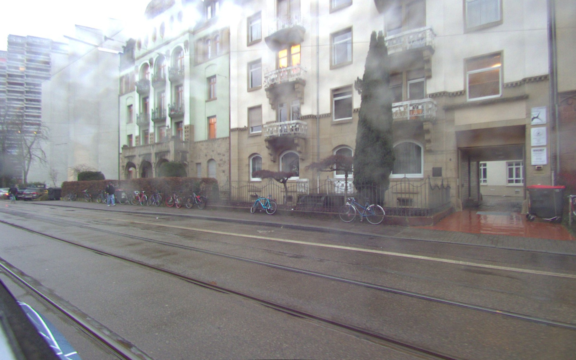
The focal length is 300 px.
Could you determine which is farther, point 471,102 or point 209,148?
point 209,148

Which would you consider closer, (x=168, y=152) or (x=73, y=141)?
(x=168, y=152)

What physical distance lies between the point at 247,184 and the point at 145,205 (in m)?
7.41

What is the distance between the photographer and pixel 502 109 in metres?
13.5

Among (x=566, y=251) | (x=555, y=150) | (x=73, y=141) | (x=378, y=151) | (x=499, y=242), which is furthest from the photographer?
(x=73, y=141)

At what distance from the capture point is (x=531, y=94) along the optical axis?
42.3ft

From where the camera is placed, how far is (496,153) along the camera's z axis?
18.7 metres

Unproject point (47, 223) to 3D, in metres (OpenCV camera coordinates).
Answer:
(-9.80, 1.79, 12.43)

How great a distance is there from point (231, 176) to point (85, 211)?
10098 millimetres

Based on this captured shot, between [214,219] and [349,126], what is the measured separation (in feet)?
32.7

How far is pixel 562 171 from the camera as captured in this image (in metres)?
12.3

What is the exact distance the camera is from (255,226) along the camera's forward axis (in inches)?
454

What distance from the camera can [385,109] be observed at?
1157cm

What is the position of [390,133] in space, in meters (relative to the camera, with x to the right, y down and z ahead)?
(4.16, -1.70, 11.63)

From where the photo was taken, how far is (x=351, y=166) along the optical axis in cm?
1406

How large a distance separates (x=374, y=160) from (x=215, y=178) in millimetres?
17265

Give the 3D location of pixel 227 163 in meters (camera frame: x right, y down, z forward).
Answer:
(-4.60, -1.29, 24.80)

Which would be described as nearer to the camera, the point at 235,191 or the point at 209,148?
the point at 235,191

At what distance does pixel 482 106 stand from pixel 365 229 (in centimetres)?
895

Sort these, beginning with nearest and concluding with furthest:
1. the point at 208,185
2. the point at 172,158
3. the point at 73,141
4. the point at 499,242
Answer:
the point at 499,242
the point at 208,185
the point at 172,158
the point at 73,141

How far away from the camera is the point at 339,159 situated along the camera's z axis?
43.8 ft

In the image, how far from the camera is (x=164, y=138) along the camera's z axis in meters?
29.4

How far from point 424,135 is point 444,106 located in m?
1.62
